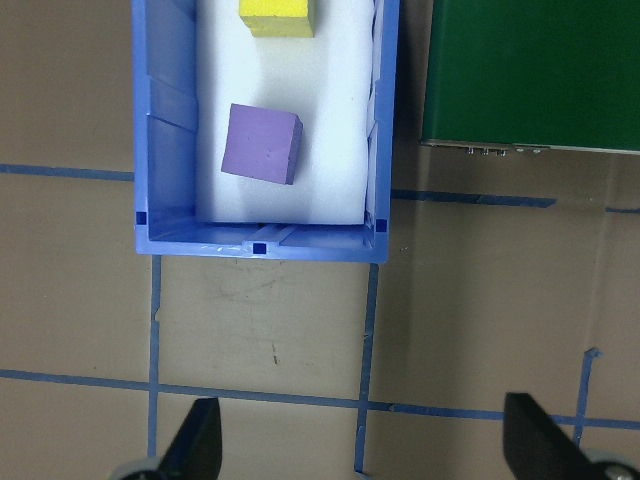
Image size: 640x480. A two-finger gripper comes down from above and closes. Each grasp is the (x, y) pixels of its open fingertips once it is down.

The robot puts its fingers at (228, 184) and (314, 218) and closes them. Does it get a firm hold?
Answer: No

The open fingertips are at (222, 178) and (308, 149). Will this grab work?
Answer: Yes

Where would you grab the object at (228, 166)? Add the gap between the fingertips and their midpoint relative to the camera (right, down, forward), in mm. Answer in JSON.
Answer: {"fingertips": [[223, 139], [306, 155]], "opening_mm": 78, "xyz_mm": [-55, -86, 428]}

